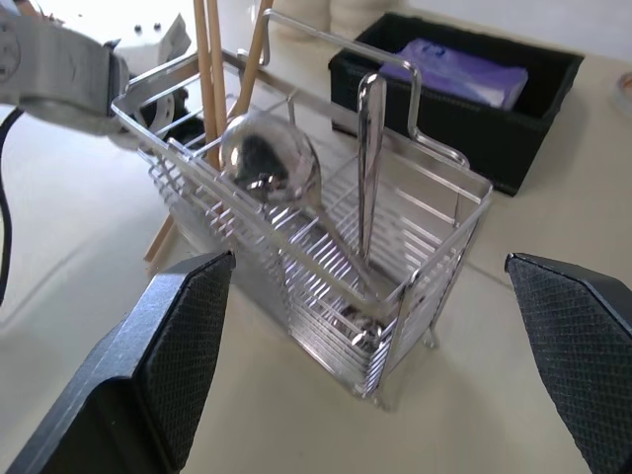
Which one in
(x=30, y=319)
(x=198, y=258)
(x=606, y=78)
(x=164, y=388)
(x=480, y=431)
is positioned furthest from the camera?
(x=606, y=78)

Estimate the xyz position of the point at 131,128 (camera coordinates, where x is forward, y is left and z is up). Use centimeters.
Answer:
(22.0, 10.2, 6.1)

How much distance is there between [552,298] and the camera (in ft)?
0.264

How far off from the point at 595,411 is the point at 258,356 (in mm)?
227

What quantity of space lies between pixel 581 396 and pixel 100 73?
29.6 centimetres

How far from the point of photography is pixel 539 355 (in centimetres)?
8.5

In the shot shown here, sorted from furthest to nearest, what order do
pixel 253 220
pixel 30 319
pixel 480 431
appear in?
pixel 30 319 > pixel 480 431 > pixel 253 220

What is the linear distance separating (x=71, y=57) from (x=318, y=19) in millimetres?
384

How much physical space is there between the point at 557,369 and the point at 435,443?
0.603 ft

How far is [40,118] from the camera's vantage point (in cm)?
24.5

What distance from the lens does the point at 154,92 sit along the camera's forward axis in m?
0.235

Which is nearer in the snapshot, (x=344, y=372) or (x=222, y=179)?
(x=222, y=179)

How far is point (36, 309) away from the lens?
0.300 meters

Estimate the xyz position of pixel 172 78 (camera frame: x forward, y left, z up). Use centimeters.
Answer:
(24.0, 8.7, 9.8)

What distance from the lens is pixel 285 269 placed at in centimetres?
20.1

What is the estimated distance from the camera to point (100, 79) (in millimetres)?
255

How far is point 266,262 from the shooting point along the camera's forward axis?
0.799ft

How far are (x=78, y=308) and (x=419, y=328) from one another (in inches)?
10.02

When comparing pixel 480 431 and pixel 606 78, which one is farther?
pixel 606 78

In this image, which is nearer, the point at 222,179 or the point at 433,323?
the point at 222,179

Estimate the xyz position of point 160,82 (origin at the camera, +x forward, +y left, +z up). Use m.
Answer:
(0.236, 0.092, 0.094)

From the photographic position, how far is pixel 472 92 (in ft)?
1.196

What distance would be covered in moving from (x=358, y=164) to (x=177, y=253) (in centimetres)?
19.2
